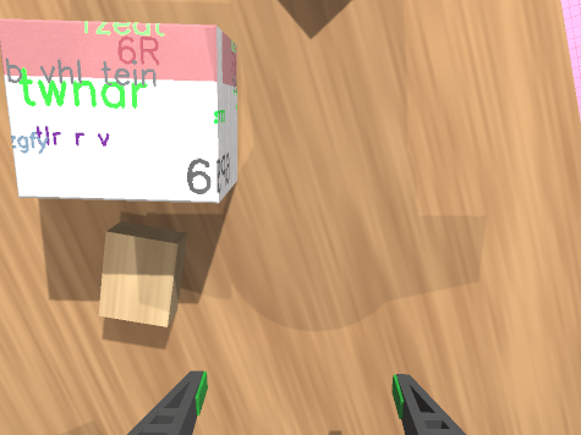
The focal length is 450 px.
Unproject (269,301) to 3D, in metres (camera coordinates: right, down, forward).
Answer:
(-0.010, 0.040, 0.212)

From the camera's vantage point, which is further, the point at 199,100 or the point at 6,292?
the point at 6,292

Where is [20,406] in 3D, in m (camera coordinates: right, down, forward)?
(-0.137, 0.095, 0.229)

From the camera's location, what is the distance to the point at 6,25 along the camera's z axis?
13.8cm

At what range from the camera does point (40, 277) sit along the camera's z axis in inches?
8.32

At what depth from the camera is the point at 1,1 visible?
18.2cm

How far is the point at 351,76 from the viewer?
7.35 inches

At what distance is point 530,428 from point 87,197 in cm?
23.6

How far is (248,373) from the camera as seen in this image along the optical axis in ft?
0.729

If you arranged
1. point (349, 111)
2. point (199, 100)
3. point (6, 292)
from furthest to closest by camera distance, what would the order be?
point (6, 292)
point (349, 111)
point (199, 100)

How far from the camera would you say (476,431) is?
0.228 metres

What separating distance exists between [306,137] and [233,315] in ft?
0.300

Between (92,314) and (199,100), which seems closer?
(199,100)

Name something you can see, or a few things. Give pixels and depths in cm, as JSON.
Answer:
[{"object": "box", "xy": [121, 110], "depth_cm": 14.4}, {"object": "block", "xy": [142, 274], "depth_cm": 19.2}]

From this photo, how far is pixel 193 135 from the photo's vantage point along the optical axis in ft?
0.478

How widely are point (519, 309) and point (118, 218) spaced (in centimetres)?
19.3

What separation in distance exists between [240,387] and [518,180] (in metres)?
0.165

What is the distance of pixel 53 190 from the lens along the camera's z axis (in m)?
0.151
